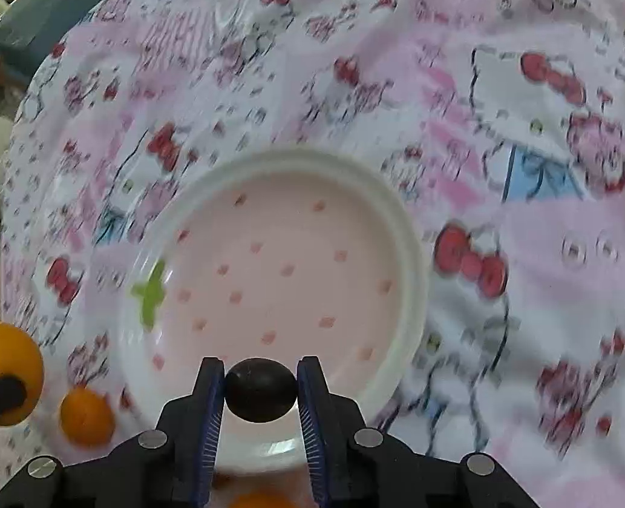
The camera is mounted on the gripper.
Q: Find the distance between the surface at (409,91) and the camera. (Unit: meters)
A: 0.249 m
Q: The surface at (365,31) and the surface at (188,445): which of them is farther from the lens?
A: The surface at (365,31)
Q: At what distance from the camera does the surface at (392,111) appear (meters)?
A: 0.245 m
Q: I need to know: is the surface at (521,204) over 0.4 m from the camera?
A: No
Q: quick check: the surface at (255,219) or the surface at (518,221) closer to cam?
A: The surface at (518,221)
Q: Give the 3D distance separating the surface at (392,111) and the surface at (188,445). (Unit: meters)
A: 0.239 m
